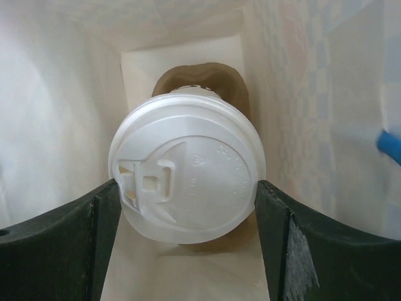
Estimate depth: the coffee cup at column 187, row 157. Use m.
approx. 0.137 m

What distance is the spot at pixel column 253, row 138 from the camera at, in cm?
approx. 14.0 cm

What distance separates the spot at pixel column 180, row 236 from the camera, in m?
approx. 0.155 m

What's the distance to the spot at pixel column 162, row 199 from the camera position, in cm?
approx. 14.6 cm

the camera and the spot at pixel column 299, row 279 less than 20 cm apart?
yep

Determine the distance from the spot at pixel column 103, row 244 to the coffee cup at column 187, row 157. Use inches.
approx. 2.2 in

